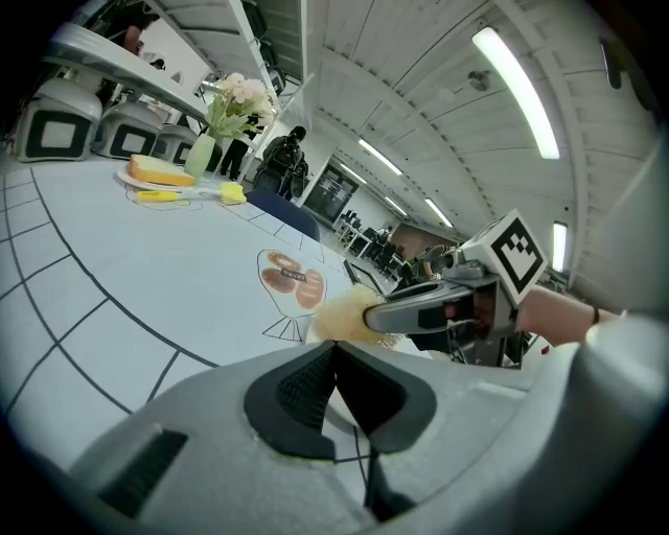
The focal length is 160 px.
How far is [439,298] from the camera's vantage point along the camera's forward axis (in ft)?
0.401

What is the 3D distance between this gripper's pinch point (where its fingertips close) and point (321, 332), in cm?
6.1

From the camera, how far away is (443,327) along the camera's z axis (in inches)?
4.65

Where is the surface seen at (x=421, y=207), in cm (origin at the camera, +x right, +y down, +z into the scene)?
(254.6, -164.8, 414.2)

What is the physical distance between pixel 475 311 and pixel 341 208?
175.41 inches

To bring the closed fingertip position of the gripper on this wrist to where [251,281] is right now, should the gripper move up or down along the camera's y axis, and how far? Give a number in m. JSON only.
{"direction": "up", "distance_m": 0.031}

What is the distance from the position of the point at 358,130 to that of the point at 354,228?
2.543 metres

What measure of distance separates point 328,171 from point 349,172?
592 mm

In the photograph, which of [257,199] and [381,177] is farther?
[381,177]

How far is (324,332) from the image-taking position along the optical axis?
16.3cm

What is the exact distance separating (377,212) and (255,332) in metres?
4.629

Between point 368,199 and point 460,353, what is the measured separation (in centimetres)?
462.0

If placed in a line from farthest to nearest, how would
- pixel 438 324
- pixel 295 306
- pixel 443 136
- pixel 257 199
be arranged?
pixel 443 136, pixel 257 199, pixel 295 306, pixel 438 324

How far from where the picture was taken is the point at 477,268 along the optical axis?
4.77 inches

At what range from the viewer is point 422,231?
13.989ft

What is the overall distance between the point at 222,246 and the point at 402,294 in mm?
253

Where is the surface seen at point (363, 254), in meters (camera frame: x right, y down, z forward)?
(0.777, -0.250, 4.260)

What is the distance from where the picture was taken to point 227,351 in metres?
0.095

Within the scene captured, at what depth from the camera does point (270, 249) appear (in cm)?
28.0

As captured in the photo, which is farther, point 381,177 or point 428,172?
point 381,177

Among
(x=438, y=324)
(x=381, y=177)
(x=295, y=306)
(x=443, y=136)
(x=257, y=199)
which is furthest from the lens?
(x=381, y=177)

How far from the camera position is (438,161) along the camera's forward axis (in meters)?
2.443

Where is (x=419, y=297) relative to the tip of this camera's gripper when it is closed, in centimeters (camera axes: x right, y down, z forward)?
(7.5, -2.0, 3.2)

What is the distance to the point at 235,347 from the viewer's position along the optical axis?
0.335ft

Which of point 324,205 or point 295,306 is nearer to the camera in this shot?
point 295,306

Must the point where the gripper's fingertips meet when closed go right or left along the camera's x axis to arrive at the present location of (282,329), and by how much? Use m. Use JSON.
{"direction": "left", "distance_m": 0.060}

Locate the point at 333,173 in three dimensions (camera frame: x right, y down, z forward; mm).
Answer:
(-24, -2540, 4114)
